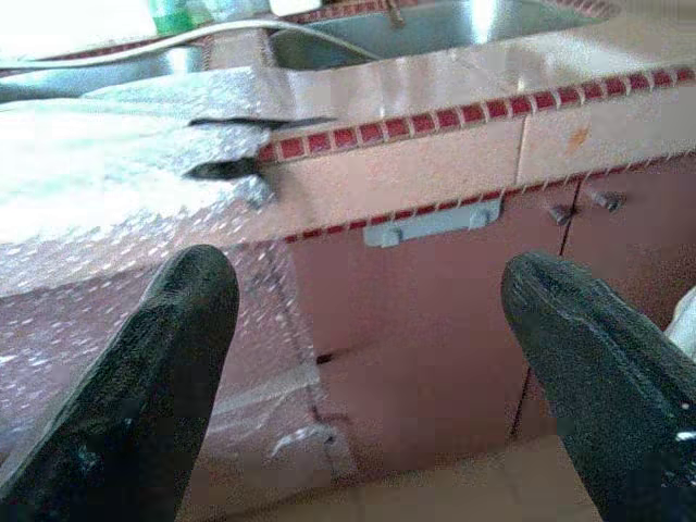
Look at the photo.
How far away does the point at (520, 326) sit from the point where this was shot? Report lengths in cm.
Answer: Approx. 10 centimeters.
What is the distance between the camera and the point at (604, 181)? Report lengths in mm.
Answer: Approx. 451 millimeters.
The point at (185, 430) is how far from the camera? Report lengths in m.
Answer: Approx. 0.07 meters.
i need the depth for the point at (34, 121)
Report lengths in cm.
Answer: Approx. 34 centimeters.
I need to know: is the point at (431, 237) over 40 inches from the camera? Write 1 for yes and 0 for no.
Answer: 0
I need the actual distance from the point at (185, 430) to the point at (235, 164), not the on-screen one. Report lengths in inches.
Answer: Approx. 10 inches.
